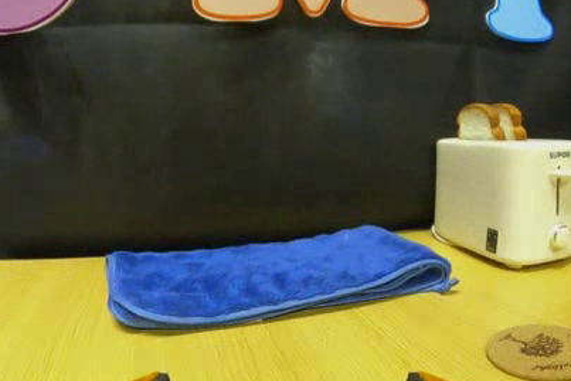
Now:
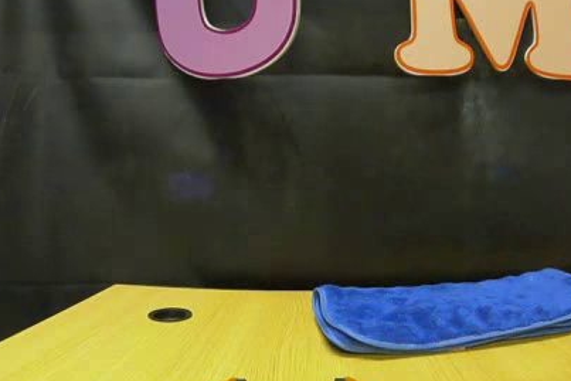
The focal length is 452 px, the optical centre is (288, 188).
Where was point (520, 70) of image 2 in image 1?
[335, 16]
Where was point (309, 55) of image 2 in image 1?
[105, 5]
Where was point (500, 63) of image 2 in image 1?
[313, 8]
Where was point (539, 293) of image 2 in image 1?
[348, 255]
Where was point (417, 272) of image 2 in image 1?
[222, 233]
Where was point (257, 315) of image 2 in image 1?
[52, 288]
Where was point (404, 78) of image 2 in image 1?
[204, 25]
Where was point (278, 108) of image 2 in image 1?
[71, 62]
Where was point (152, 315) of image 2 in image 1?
out of view
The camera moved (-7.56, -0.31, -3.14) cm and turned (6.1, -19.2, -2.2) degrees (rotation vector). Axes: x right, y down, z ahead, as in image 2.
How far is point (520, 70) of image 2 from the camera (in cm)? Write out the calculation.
Same point in image 1: (335, 16)
Lens distortion: too large to triangulate
Estimated depth ≈ 58.7 cm
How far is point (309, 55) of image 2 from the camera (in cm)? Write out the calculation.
Same point in image 1: (105, 5)
Lens distortion: too large to triangulate
Estimated depth ≈ 61.7 cm
